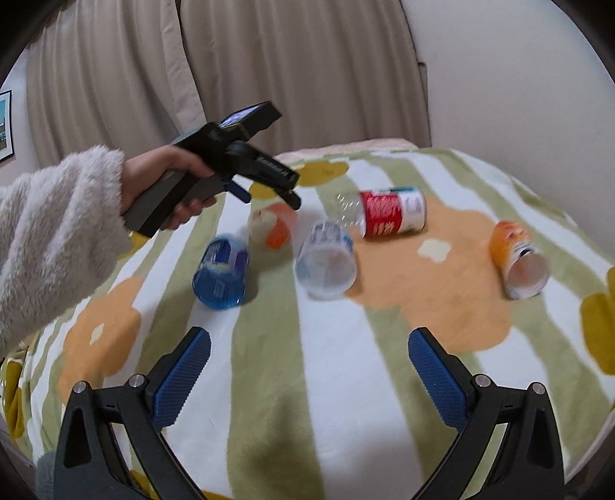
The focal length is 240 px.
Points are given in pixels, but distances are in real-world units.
Q: Please estimate how far the spot at (380, 179) lies from the spot at (351, 442).
A: About 40.8 cm.
Q: Compute the norm of the vector from the spot at (243, 445) to the spot at (486, 223).
A: Estimated: 37.5 cm.
Q: So is the spot at (243, 445) further from the camera than 7 cm, would you say?
A: yep
